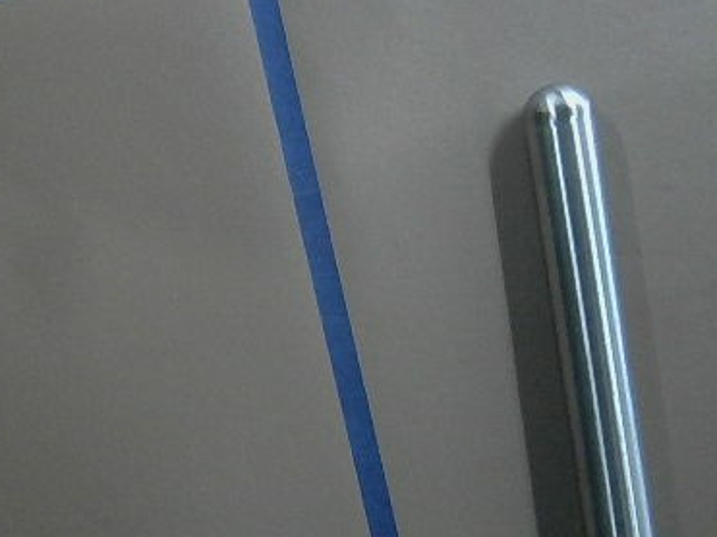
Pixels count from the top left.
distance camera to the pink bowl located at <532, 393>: can't see any pink bowl
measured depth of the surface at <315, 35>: 30.8 centimetres
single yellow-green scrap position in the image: can't see any single yellow-green scrap
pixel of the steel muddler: <584, 335>
